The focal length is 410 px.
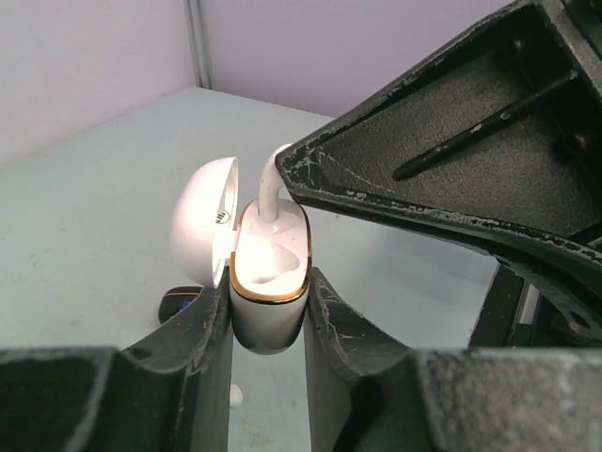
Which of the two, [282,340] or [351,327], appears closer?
[351,327]

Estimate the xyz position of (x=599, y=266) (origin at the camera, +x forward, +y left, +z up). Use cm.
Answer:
(10.1, -7.2, -1.0)

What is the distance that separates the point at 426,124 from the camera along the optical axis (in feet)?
0.384

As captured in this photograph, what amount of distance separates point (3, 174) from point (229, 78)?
48.9cm

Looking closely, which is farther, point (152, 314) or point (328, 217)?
point (328, 217)

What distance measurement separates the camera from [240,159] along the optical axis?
632 millimetres

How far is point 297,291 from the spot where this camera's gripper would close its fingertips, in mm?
43

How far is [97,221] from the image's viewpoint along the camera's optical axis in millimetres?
505

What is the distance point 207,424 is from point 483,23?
11.3 centimetres

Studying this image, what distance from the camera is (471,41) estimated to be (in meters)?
0.108

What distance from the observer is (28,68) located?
23.97 inches

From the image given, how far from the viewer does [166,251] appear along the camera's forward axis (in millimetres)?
460

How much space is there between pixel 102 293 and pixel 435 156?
0.393 meters

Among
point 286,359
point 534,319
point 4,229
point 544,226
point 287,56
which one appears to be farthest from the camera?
point 287,56

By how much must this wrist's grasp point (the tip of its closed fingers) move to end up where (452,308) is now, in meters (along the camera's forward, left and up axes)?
(0.250, -0.157, -0.062)

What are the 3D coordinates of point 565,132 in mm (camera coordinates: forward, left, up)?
(111, -71, 25)

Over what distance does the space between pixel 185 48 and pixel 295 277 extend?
887 mm

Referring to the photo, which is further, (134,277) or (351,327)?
(134,277)

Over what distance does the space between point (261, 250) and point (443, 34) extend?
634 millimetres

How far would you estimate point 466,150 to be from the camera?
0.115 m

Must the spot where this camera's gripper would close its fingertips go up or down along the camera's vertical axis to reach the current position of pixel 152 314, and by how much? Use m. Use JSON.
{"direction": "down", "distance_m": 0.068}

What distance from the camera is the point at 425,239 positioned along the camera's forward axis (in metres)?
0.481

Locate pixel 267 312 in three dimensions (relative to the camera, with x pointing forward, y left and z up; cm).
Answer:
(10.4, 0.9, -2.2)

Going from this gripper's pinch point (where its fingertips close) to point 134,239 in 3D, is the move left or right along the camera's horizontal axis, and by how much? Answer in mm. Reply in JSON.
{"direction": "left", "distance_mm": 191}

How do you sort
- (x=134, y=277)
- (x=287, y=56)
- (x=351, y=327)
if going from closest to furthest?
(x=351, y=327)
(x=134, y=277)
(x=287, y=56)

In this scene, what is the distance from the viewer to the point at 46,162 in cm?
62.9

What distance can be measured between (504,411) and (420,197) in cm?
8.9
